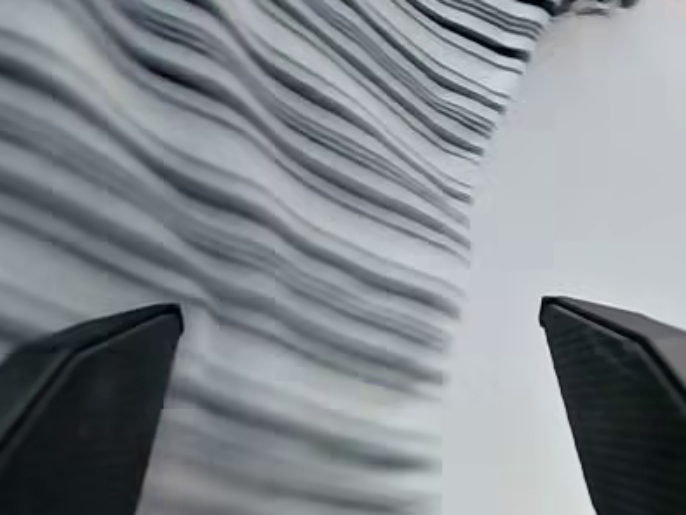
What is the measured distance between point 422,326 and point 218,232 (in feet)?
0.191

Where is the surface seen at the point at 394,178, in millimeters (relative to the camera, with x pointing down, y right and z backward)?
(-22, 15, -149)

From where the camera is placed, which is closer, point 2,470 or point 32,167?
point 2,470

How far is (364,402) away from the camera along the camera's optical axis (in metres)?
0.124

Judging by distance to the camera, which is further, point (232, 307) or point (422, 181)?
point (422, 181)

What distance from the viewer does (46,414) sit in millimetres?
65

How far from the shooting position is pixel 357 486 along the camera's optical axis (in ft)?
0.385

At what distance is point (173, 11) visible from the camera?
0.394 ft

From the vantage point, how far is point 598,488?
0.079 m

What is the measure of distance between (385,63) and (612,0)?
7.16 inches

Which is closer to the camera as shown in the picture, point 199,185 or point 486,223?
point 199,185

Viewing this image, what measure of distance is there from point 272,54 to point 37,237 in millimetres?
70

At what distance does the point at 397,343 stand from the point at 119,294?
6.5 cm

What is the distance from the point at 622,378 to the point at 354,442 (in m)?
0.066

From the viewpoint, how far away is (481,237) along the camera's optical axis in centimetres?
16.4

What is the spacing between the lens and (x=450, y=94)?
0.173 metres

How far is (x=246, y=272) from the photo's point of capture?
11.5 centimetres

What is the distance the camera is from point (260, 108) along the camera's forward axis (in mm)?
127

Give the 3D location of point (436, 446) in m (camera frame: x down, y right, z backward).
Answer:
(0.047, 0.023, -0.131)

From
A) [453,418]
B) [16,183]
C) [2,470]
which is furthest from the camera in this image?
[453,418]

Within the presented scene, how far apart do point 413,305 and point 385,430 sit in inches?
1.29

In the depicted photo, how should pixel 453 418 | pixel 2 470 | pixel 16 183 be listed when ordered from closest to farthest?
pixel 2 470 → pixel 16 183 → pixel 453 418

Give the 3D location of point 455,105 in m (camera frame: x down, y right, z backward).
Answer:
(-0.051, 0.038, -0.173)
